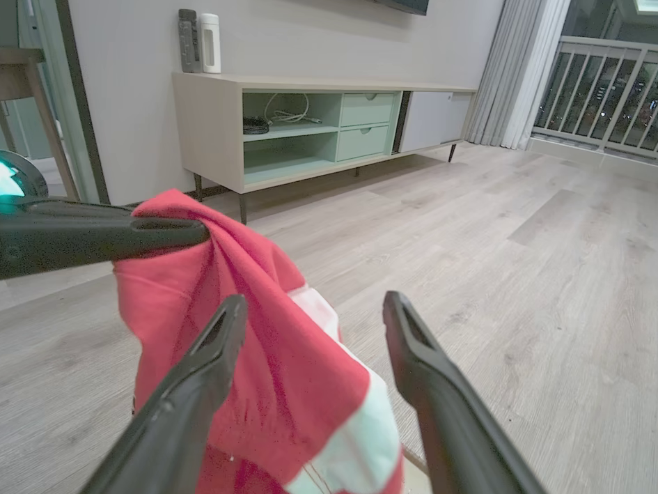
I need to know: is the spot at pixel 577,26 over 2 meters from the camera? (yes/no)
yes

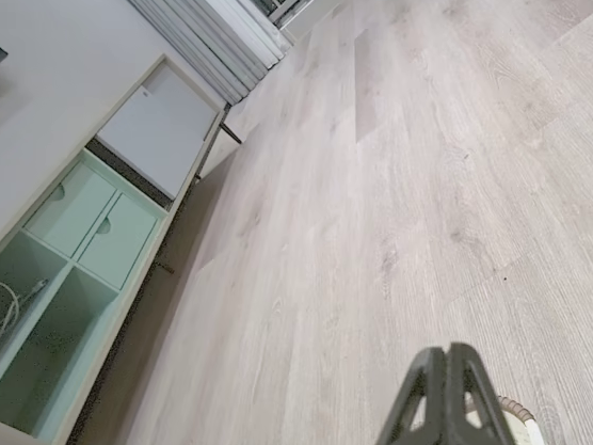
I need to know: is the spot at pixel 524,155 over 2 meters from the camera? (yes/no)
no

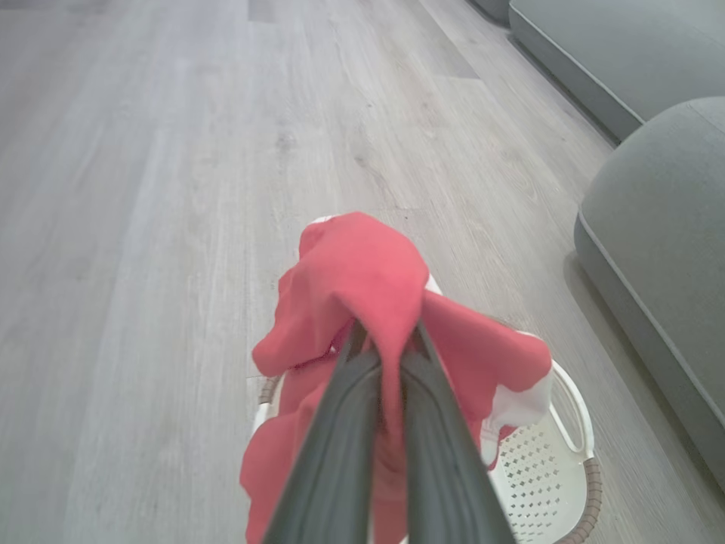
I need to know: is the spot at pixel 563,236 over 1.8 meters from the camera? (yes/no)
no

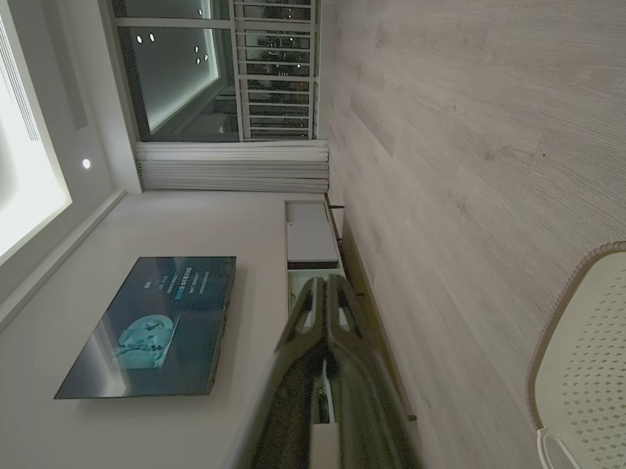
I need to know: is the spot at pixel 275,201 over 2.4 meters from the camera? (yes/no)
yes

